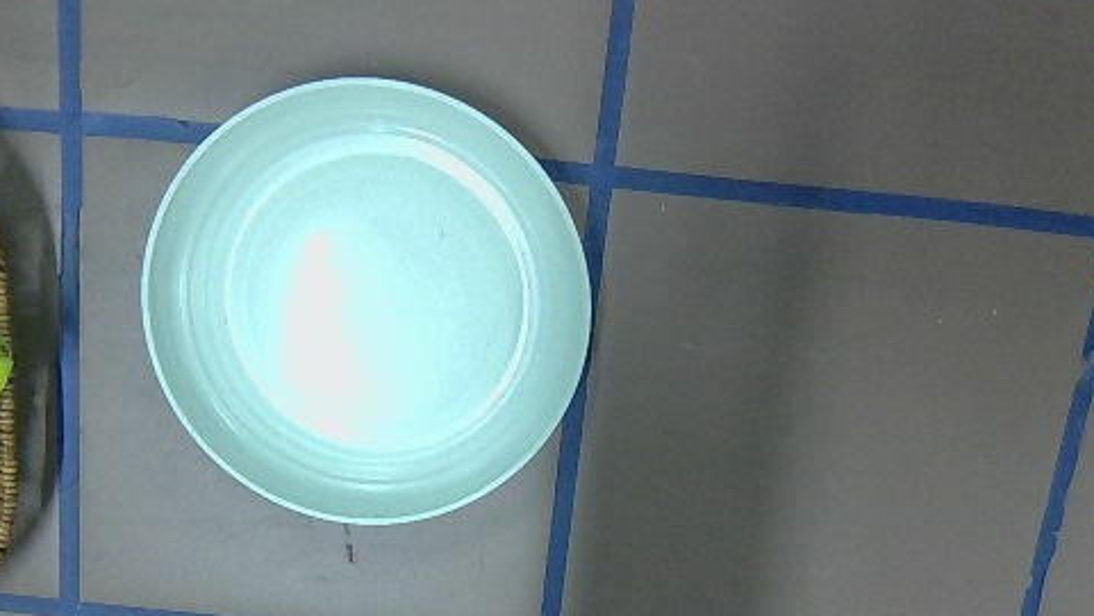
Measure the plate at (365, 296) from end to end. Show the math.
Actual size: about 19.6 cm
Edges: (334, 79), (397, 520)
Apparent size = sqrt((397 - 334)^2 + (520 - 79)^2) = 445 px
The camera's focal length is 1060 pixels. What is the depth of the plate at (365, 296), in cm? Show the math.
Distance = focal length * actual size / apparent size = 1060 * 19.6 / 445 = 46.7 cm
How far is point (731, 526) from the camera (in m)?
0.513
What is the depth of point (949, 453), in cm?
50.5
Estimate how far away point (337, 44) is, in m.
0.459
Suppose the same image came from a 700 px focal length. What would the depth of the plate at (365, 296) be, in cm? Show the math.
Distance = focal length * actual size / apparent size = 700 * 19.6 / 445 = 30.8 cm
